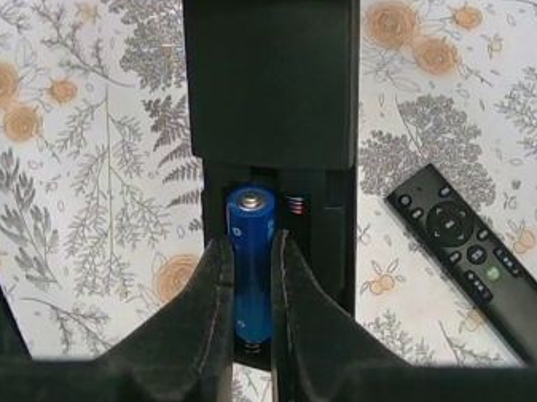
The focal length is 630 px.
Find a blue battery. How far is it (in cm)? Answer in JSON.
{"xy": [249, 204], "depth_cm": 13.5}
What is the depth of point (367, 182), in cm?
42.8
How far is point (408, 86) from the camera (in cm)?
44.4
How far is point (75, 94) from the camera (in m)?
0.469
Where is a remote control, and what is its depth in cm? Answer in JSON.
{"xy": [536, 327], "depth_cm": 37.9}
